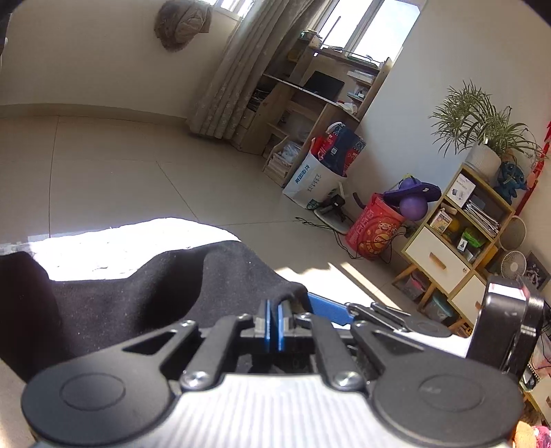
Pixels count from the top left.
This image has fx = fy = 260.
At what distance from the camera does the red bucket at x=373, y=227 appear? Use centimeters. 144.2 cm
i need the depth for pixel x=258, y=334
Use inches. 3.8 in
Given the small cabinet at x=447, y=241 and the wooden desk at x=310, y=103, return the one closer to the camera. the small cabinet
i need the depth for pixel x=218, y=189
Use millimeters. 1347 mm
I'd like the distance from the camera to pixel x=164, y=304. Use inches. 6.7 in
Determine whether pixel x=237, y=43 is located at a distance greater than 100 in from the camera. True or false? false
